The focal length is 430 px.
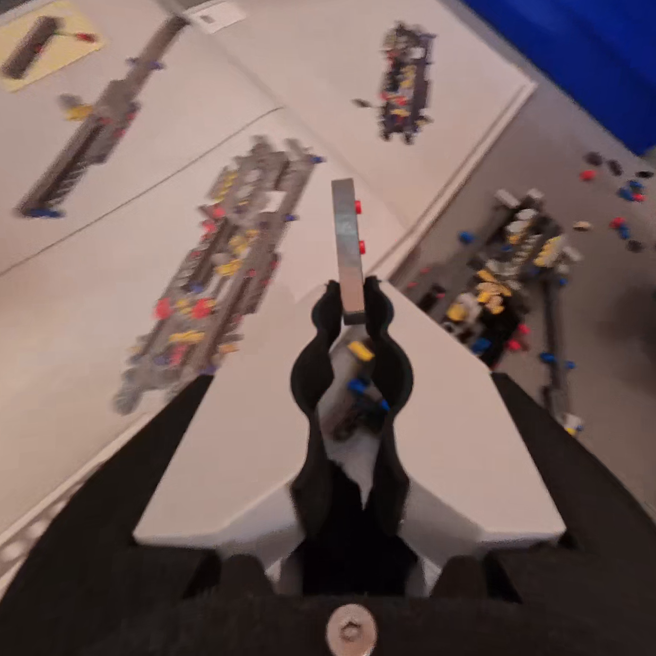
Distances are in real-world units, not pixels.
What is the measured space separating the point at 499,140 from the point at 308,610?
1.218ft

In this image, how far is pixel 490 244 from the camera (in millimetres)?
275

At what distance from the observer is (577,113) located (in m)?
0.41

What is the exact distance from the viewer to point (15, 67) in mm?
194

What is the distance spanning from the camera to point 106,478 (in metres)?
0.07

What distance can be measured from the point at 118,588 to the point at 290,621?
2.5 cm

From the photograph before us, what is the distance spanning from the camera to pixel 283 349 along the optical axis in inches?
4.13

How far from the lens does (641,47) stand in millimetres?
358

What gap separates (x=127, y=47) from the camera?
210 millimetres

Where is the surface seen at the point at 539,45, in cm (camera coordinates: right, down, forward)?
(20.8, -27.3, 40.3)

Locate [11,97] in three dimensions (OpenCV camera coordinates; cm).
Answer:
(-13.0, -9.6, 19.2)

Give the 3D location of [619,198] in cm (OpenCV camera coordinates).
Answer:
(26.9, -11.8, 37.2)

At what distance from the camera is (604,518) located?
6.3 centimetres

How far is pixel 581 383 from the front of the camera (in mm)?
261
